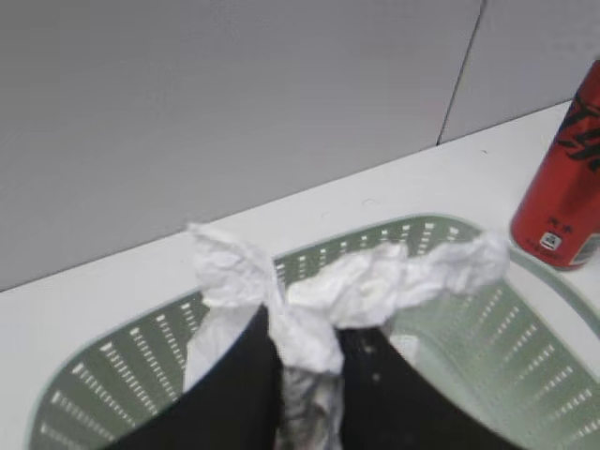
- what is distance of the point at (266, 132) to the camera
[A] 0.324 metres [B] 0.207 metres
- [A]
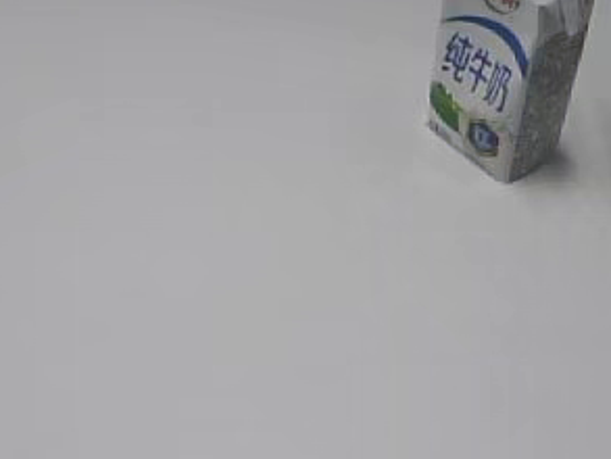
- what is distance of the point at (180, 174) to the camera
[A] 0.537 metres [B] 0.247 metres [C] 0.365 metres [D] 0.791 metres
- [A]
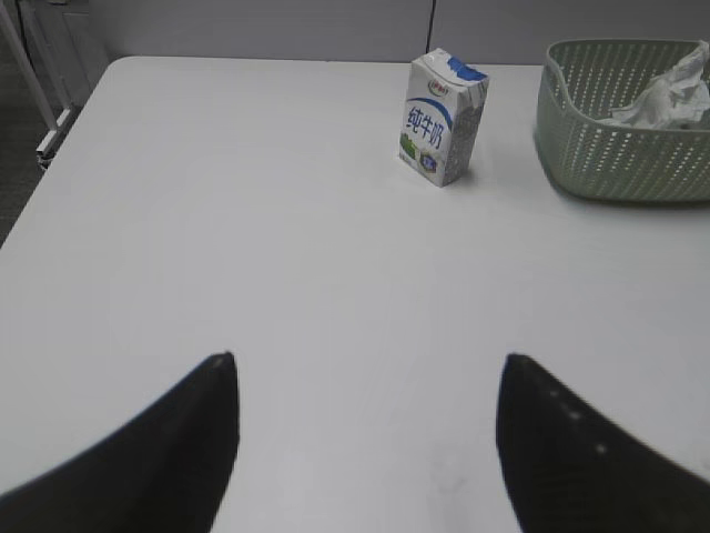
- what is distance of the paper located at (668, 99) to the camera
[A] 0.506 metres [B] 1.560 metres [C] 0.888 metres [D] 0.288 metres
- [A]
